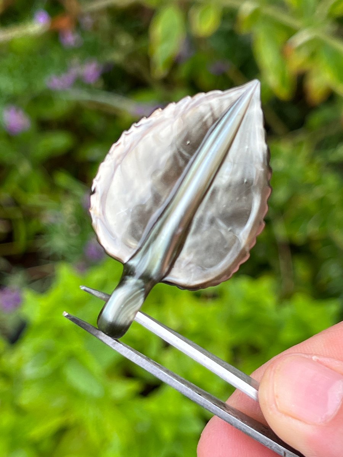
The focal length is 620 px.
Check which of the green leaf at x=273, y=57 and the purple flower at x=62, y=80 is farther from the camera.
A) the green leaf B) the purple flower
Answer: B
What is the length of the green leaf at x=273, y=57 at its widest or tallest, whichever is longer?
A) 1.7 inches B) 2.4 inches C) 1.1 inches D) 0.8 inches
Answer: A
